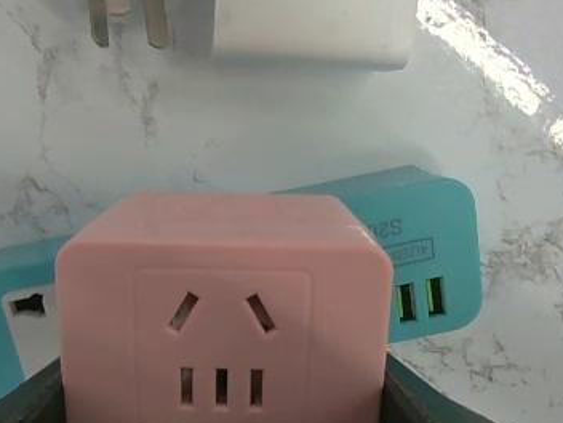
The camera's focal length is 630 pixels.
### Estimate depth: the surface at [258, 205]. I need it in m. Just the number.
0.141

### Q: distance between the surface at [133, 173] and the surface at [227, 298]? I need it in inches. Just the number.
4.3

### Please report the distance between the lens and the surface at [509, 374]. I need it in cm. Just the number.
23.9

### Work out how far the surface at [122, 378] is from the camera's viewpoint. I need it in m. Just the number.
0.109

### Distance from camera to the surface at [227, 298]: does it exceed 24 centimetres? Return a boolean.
false

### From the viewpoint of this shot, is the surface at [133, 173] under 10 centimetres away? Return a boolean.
false

